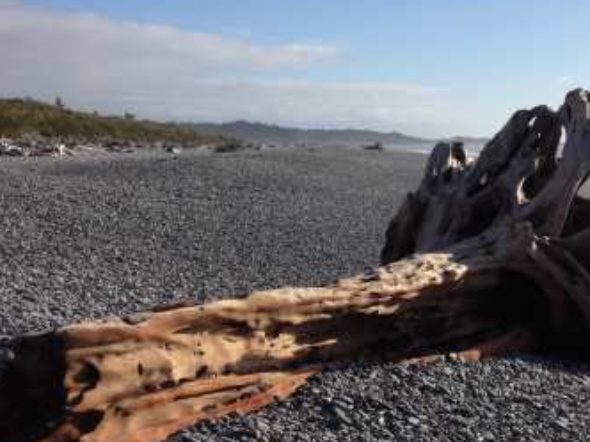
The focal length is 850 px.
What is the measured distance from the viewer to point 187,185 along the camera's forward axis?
1493cm

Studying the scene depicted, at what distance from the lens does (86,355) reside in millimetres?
3932

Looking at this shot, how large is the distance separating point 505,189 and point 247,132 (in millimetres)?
68449

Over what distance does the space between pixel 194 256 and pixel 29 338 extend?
6025 millimetres

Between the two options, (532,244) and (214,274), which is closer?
(532,244)

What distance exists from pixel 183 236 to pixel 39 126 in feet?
58.5

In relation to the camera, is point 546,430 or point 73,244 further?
point 73,244

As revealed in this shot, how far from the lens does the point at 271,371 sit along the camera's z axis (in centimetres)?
487

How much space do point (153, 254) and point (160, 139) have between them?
2502cm

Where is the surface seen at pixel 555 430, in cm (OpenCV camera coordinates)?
(150, 121, 477)

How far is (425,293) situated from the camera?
5.71 m

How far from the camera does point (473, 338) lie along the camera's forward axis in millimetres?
6165

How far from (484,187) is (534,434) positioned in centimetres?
326

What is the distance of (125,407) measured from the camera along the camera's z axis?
4.11m

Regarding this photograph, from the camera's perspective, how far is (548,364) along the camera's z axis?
603cm

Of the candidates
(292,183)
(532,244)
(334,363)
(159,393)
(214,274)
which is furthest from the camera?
(292,183)

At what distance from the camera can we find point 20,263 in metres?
8.48

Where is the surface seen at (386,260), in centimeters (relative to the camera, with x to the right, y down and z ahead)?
(83, 35, 761)

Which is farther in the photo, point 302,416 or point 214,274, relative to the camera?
point 214,274

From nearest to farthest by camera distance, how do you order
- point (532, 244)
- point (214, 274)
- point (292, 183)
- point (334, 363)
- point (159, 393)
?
1. point (159, 393)
2. point (334, 363)
3. point (532, 244)
4. point (214, 274)
5. point (292, 183)

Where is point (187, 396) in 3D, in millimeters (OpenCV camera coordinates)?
(-540, 893, 4404)

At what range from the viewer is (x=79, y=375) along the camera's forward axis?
12.8ft

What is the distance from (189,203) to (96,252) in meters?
3.98
